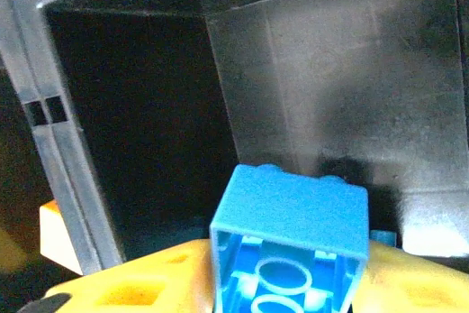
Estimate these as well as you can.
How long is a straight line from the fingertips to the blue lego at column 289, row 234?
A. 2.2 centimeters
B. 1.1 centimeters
A
